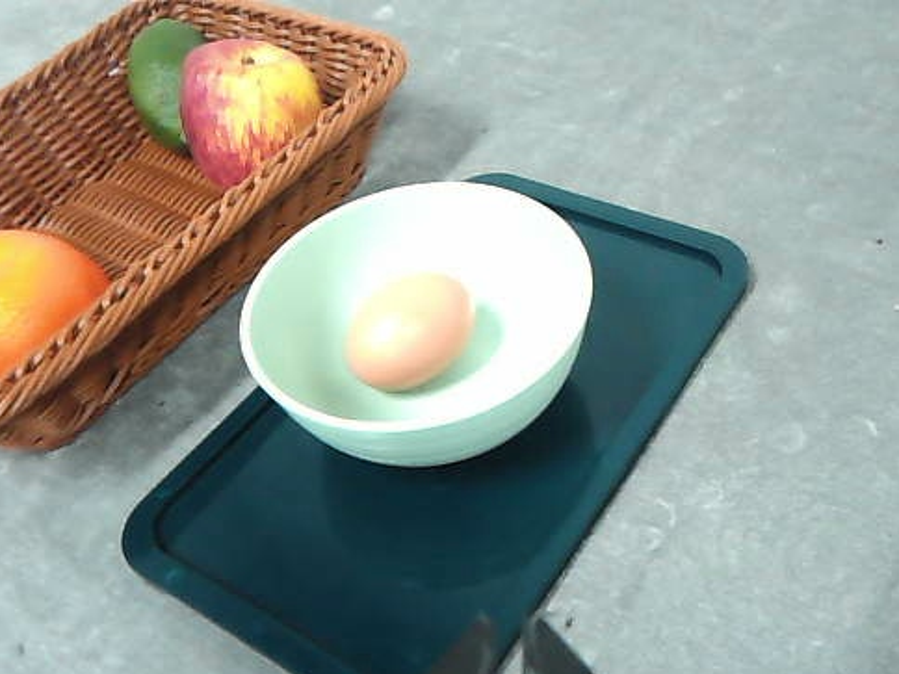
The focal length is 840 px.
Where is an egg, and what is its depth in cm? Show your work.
Position in the image: (409, 329)
Edges: (361, 379), (458, 282)
Apparent size = √((458 - 361)² + (379 - 282)²) = 137 px
True size ≈ 5.8 cm
Distance from the camera = focal length × true size / apparent size = 840 × 5.8 / 137 = 35.6 cm
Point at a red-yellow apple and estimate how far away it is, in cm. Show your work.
Position in the image: (249, 91)
Edges: (187, 138), (293, 54)
Apparent size = √((293 - 187)² + (138 - 54)²) = 135 px
True size ≈ 6.6 cm
Distance from the camera = focal length × true size / apparent size = 840 × 6.6 / 135 = 41.1 cm
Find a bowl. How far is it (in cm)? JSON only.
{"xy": [521, 260], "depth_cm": 35.2}
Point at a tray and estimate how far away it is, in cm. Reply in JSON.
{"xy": [344, 565], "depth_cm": 31.7}
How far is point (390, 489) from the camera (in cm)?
33.7
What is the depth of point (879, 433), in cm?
33.1
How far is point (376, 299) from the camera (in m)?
0.36
